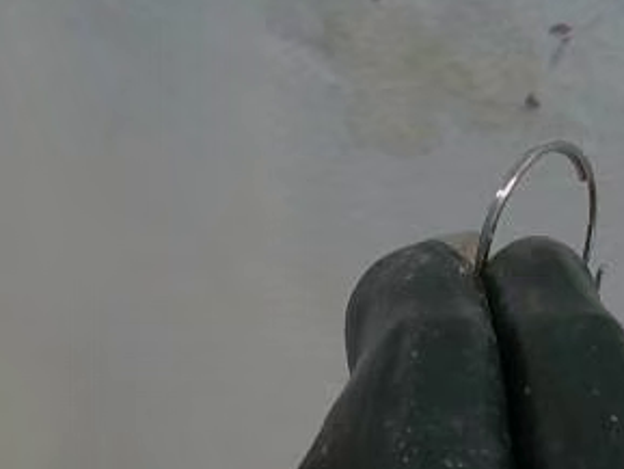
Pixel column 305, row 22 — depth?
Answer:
~13.9 inches
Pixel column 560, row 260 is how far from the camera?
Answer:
~3.6 inches
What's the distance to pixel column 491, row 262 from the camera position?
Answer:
~3.8 inches
